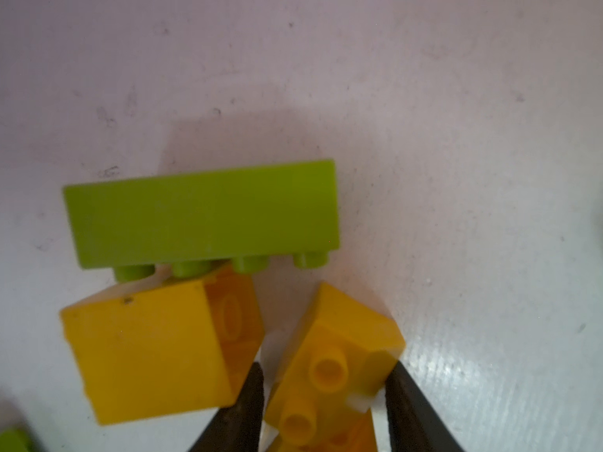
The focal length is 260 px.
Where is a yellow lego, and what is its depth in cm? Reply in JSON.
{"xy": [165, 338], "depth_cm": 6.6}
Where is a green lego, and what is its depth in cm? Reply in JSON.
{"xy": [245, 214], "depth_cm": 6.0}
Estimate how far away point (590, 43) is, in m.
0.078
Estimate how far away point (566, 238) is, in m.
0.087
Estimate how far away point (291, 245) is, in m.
0.061
